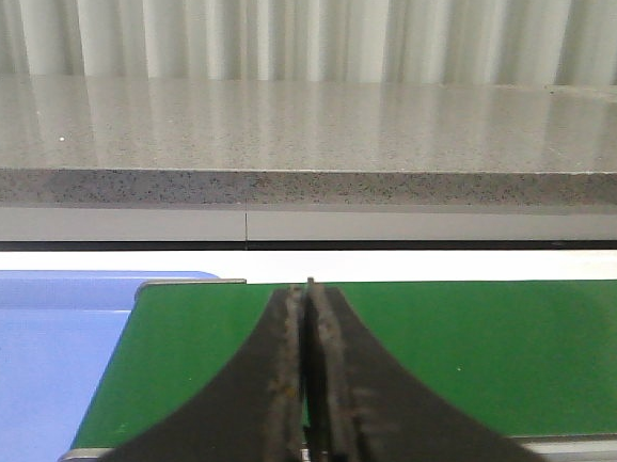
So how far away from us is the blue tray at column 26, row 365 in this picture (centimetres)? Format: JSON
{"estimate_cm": 40.6}
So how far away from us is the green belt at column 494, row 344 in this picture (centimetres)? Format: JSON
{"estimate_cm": 33.5}
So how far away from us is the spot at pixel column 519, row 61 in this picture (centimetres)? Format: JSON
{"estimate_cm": 107.3}
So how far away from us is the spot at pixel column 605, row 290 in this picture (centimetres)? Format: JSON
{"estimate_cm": 39.6}
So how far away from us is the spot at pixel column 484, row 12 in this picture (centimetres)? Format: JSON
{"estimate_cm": 101.6}
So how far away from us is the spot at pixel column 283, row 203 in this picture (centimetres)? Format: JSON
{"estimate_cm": 57.3}
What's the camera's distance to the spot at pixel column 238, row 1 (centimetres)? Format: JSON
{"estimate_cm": 104.2}
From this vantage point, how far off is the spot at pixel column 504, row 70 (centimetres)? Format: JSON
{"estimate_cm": 107.8}
